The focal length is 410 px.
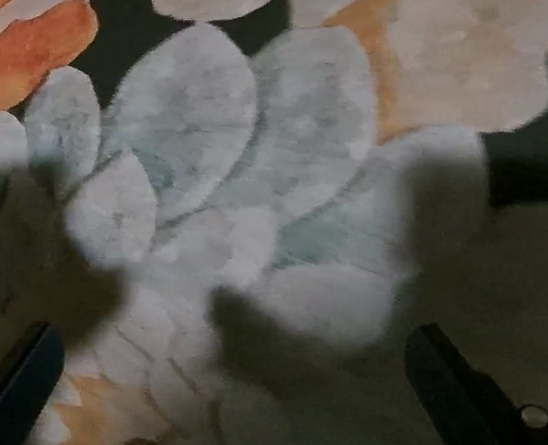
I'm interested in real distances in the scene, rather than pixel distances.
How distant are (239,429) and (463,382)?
0.369 ft

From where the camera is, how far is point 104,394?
0.176 m

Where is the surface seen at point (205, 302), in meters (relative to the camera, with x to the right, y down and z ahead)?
(-0.029, 0.035, 0.175)

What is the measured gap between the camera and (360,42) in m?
0.180

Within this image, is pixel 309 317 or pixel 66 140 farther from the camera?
pixel 66 140

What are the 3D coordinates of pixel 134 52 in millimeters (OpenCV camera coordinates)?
(-75, -94, 202)

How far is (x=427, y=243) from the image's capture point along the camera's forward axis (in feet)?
0.532

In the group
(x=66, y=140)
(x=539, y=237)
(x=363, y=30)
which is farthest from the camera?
(x=66, y=140)

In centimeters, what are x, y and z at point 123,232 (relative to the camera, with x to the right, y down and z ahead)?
(-7.2, 0.5, 18.7)

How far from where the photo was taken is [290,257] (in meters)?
0.171

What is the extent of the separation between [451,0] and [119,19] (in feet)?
0.615

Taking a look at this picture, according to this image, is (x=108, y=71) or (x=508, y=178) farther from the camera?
(x=108, y=71)

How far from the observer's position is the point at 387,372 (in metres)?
0.157

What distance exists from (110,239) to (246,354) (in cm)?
8.6

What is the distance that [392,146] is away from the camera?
6.71 inches

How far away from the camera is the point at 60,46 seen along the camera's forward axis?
0.215m

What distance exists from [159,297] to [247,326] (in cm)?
4.2

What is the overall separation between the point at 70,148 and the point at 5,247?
2.81 inches

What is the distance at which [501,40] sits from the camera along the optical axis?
6.60 inches

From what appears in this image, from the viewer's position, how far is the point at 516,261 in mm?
154

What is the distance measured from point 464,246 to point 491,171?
36 mm

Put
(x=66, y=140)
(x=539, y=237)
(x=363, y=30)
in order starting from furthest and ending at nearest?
1. (x=66, y=140)
2. (x=363, y=30)
3. (x=539, y=237)

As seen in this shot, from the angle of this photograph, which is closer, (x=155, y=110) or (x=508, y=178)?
(x=508, y=178)
